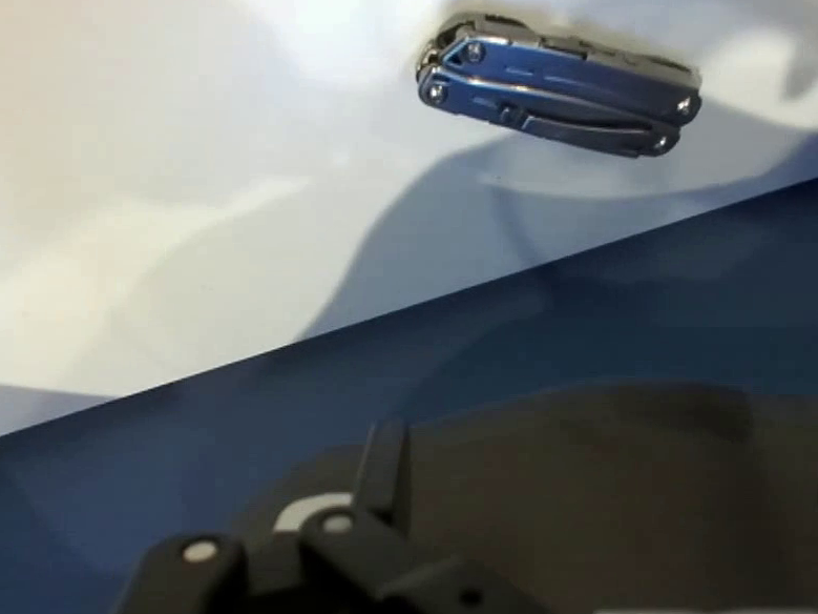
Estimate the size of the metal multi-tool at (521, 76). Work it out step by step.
True size ≈ 9.8 cm
Endpoints: (423, 51), (690, 120)
Apparent size = sqrt((690 - 423)^2 + (120 - 51)^2) = 276 px
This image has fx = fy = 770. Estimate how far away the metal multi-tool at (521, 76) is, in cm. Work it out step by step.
Distance from the camera = focal length * true size / apparent size = 770 * 9.8 / 276 = 27.3 cm
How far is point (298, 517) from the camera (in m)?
0.120
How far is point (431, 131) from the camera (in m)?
0.281
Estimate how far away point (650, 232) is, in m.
0.335
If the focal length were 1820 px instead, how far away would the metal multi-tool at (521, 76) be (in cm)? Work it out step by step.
Distance from the camera = focal length * true size / apparent size = 1820 * 9.8 / 276 = 64.6 cm
